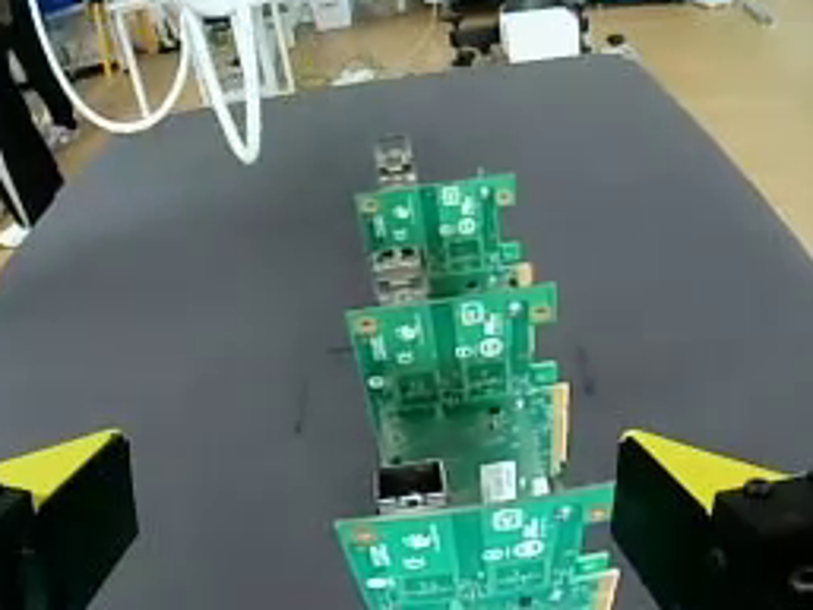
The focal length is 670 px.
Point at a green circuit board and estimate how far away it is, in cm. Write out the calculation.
Location: (434, 244)
Edges: (368, 247), (500, 232)
Span in the image = √((500 - 368)² + (247 - 232)²) = 133 px
True span ≈ 5.5 cm
Distance from the camera = focal length × true span / span in the image = 670 × 5.5 / 133 = 27.7 cm
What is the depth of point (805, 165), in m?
1.84
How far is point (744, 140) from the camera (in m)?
2.05
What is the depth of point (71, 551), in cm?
7.7
